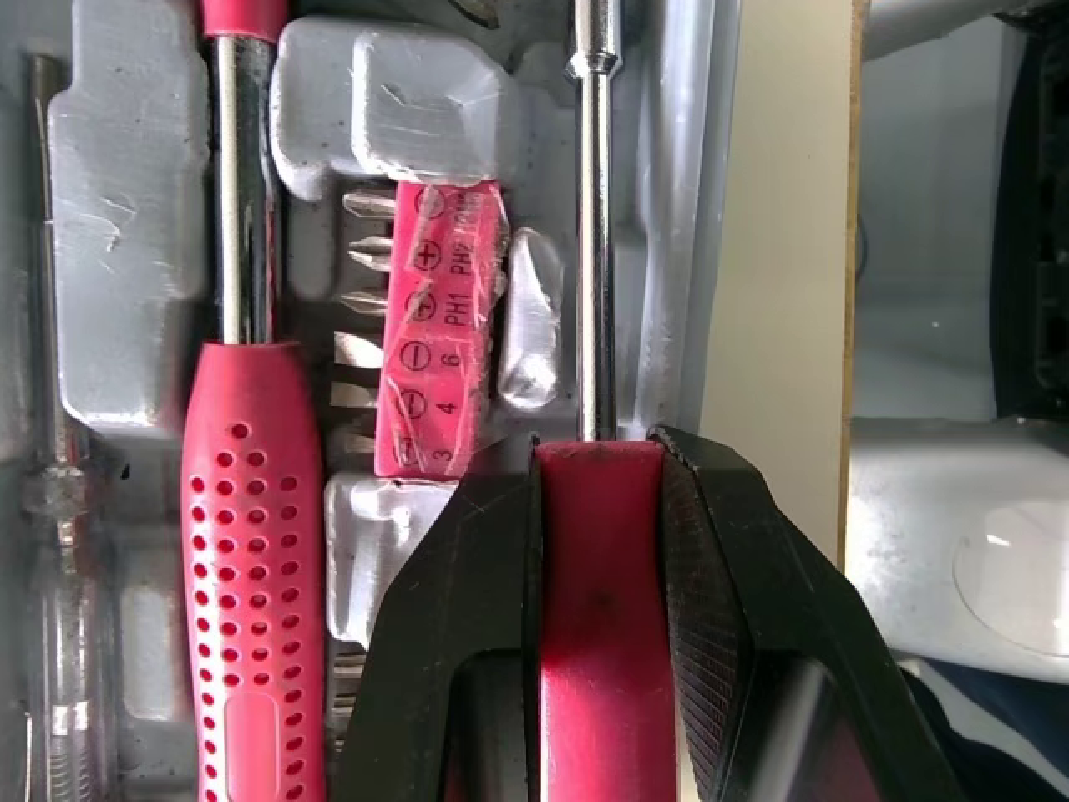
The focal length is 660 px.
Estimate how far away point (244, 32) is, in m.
0.094
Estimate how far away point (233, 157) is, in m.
0.097
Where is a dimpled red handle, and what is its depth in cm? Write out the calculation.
Position in the image: (251, 463)
Edges: (186, 573), (321, 572)
Size in pixels = √((321 − 186)² + (573 − 572)²) = 135 px
Actual size ≈ 2.1 cm
Distance from the camera = focal length × actual size ÷ size in pixels = 660 × 2.1 ÷ 135 = 10.3 cm
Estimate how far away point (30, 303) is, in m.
0.099
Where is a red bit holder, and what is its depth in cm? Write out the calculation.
Position in the image: (451, 229)
Edges: (428, 477), (454, 187)
Size in pixels = √((454 − 428)² + (477 − 187)²) = 291 px
Actual size ≈ 4.5 cm
Distance from the camera = focal length × actual size ÷ size in pixels = 660 × 4.5 ÷ 291 = 10.2 cm
